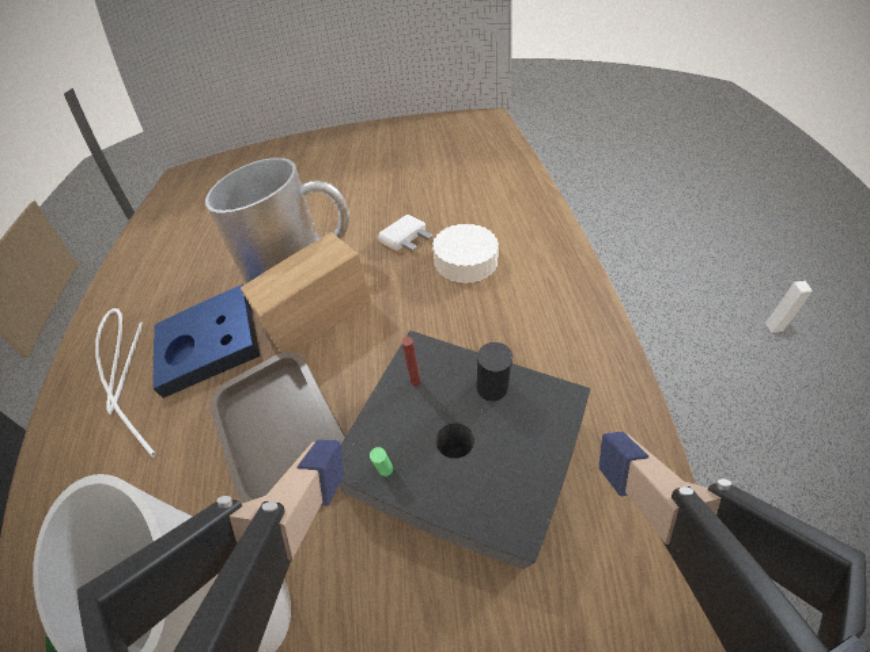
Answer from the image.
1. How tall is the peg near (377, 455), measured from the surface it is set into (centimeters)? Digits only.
2.2
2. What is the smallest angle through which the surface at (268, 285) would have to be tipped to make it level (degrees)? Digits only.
0
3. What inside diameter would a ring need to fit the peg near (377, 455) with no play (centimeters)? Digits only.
0.8
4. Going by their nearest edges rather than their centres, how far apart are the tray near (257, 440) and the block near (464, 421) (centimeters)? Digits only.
0.5
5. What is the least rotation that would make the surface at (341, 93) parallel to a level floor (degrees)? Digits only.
90
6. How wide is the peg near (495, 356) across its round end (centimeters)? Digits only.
1.9
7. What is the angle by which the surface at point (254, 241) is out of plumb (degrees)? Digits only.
0
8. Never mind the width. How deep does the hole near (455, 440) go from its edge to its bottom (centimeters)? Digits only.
3.7
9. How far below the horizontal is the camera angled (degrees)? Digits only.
51
